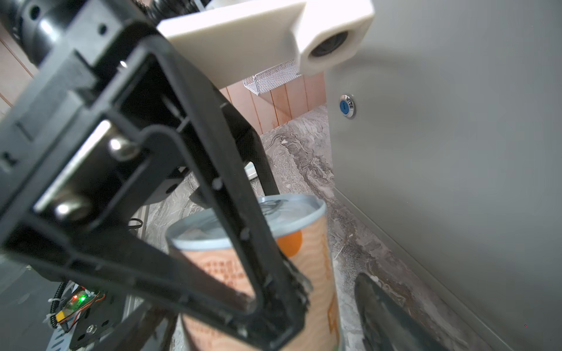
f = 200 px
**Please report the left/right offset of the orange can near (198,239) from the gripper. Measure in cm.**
Best guess: 2.3 cm to the left.

